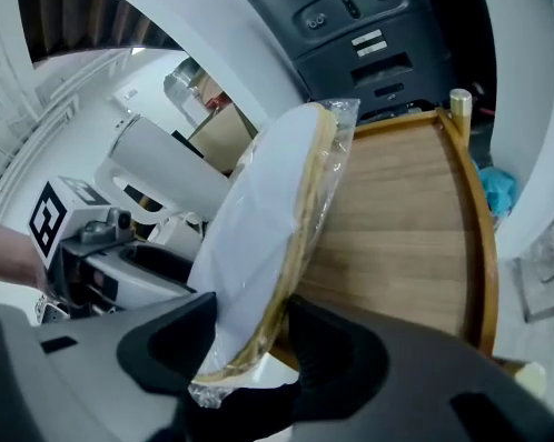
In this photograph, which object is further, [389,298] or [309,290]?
[309,290]

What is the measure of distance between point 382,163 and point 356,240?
0.100 meters

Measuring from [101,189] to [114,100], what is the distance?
3.601 m

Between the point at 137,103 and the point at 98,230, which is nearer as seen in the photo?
the point at 98,230

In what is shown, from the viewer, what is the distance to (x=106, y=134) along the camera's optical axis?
177.0 centimetres

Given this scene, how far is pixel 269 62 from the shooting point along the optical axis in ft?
1.973

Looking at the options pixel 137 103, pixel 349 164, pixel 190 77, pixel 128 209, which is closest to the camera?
pixel 349 164

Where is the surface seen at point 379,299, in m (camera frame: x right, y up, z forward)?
(0.083, -0.062, 0.121)

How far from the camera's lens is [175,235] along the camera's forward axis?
0.903 feet

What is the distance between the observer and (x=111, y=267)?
0.300 feet

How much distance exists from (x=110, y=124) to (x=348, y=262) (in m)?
3.688

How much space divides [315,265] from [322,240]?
0.095ft

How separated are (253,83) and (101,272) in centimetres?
71.1

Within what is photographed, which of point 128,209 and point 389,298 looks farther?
point 128,209

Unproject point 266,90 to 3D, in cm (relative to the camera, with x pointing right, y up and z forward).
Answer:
(-3.0, 53.2, 58.2)

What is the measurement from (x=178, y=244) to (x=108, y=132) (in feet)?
11.079

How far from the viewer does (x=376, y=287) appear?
127 millimetres

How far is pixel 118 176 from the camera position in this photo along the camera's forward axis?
8.86 inches

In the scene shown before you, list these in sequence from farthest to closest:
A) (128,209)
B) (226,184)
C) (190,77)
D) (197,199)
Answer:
1. (190,77)
2. (226,184)
3. (197,199)
4. (128,209)

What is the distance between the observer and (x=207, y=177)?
34.3 cm

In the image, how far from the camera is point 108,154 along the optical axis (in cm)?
19.8

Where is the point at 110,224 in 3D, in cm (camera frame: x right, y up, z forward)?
(-17.4, -0.5, 12.8)

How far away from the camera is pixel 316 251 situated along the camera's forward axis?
7.05 inches
